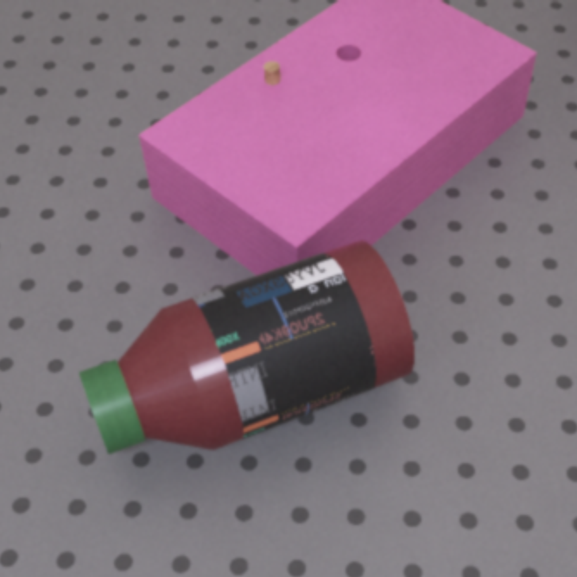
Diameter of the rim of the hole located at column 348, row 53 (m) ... 0.011 m
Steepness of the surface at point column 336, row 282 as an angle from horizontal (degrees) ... 2°
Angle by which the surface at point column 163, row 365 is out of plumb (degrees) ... 56°
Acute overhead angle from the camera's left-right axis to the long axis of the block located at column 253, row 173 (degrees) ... 46°
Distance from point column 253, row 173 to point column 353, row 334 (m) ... 0.092 m
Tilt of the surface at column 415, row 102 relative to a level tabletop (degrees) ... 0°
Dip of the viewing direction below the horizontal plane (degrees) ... 52°
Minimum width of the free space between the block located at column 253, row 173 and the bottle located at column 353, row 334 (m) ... 0.005 m
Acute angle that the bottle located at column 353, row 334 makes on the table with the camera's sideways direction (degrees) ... 23°
